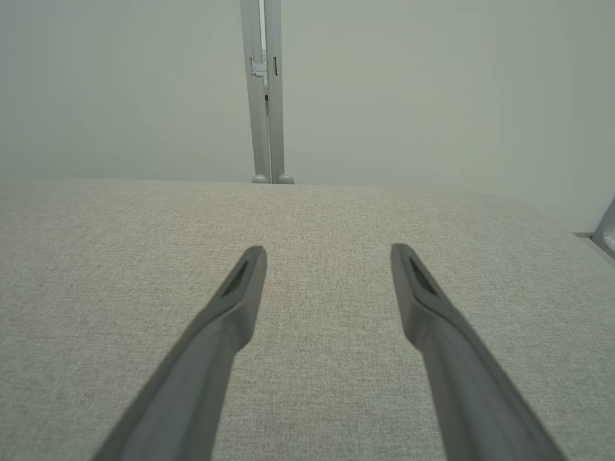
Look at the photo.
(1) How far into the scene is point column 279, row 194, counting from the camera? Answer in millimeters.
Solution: 401
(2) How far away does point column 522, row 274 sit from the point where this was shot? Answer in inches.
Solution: 11.4
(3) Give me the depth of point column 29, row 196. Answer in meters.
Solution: 0.388
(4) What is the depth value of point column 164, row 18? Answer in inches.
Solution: 23.2
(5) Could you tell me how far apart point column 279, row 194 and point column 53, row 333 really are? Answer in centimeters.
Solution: 25.9
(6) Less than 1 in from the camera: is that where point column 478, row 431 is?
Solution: no
